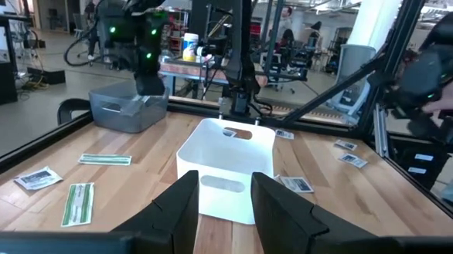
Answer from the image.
how far left or right do the fingers have to go to be in line with the green strip located at column 72, row 187
[cm] Roughly is fine.
left: 22
How far back from the lens is the green strip located at column 72, row 187? [cm] Roughly is fine.
38
Before grasping, in my camera's picture, do I need to go up or down to point straight at the green strip located at column 72, row 187?
down
